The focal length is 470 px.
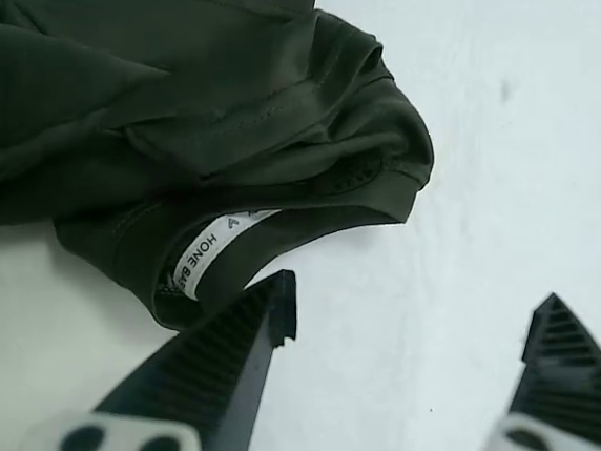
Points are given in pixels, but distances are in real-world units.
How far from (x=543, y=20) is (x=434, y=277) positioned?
0.154 m

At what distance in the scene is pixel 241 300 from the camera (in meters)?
0.118

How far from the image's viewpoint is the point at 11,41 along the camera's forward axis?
0.561ft

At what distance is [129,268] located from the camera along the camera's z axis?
172mm

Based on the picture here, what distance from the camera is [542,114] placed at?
0.783ft

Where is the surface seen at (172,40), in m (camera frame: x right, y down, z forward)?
(-0.058, -0.084, 0.217)

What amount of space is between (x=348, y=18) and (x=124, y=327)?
17.6cm

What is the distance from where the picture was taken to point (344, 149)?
186mm

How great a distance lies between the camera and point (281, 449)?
19.7 cm

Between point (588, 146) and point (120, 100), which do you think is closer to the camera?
point (120, 100)

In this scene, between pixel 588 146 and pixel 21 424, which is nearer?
pixel 21 424

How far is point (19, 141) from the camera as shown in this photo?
17.6 cm

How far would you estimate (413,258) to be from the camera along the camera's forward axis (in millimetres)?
217

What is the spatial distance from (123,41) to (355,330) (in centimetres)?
16.4

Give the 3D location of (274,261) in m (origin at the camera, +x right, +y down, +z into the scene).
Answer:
(-0.011, 0.016, 0.209)

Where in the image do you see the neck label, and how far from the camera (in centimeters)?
[212,250], 17.0 centimeters

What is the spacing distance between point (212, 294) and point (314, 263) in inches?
2.19

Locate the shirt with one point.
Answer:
[206,103]
